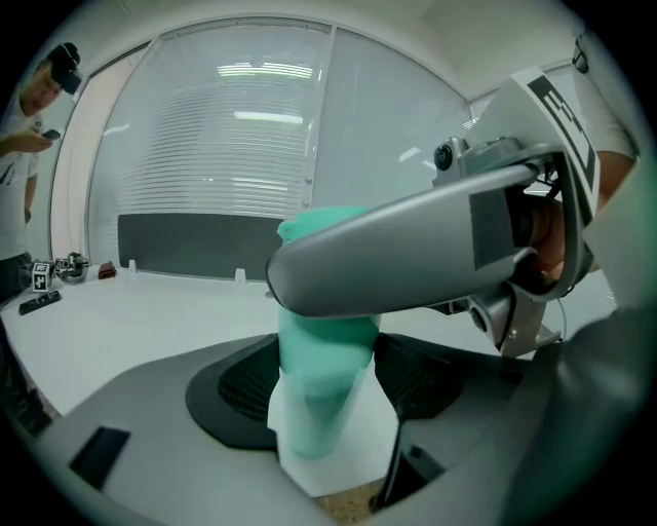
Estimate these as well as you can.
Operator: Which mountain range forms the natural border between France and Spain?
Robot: The Pyrenees
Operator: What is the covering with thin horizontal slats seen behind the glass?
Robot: Window blinds
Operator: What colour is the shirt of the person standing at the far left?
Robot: The person's shirt is white.
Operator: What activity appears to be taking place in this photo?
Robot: Operating a gripper device by hand
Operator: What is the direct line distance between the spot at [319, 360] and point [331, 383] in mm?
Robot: 19 mm
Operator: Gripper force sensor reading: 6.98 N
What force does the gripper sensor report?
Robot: The gripper sensor reports a force of 6.98 N.
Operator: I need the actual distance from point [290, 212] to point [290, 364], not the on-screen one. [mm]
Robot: 585 mm
